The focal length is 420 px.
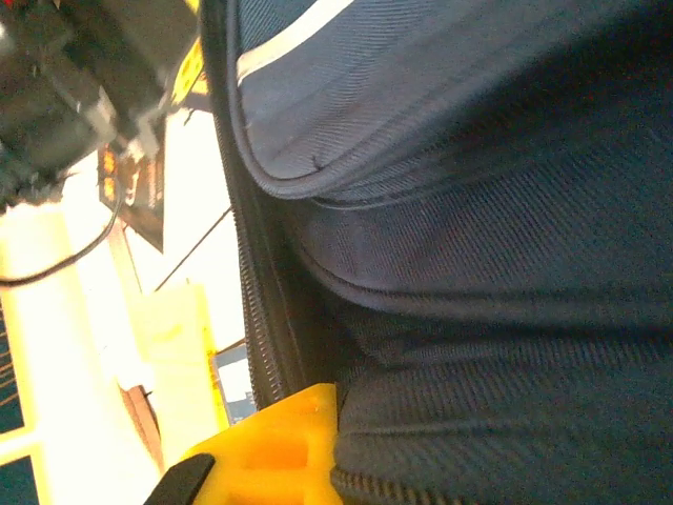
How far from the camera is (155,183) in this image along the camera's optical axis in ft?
1.362

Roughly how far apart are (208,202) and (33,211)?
0.604m

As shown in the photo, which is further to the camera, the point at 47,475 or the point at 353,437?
the point at 47,475

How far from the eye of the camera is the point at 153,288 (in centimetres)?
48.1

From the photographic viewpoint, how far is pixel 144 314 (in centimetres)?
48.6

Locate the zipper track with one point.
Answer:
(258, 348)

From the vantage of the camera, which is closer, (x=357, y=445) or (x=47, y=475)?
(x=357, y=445)

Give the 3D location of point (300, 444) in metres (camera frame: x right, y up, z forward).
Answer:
(-0.006, -0.032, 0.070)

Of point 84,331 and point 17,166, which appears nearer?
point 17,166

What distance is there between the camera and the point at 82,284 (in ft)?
2.351

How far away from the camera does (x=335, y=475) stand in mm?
59

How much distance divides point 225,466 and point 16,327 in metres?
0.809

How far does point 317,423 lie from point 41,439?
30.21 inches

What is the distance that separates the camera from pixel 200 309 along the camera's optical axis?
383 mm

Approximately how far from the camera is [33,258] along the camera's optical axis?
733 mm

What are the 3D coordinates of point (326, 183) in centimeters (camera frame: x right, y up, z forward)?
(-0.3, 1.9, 11.1)

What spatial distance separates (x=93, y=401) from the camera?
0.689 meters

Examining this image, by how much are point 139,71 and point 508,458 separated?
8.11 inches
